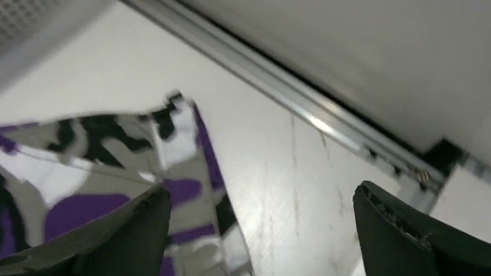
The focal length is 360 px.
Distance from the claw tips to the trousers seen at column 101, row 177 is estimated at 25.6 cm.
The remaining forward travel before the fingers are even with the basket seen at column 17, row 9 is 25.6 cm.
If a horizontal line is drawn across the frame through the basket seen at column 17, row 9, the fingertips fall below it.
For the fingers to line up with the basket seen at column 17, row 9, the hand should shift 24.9 cm left.
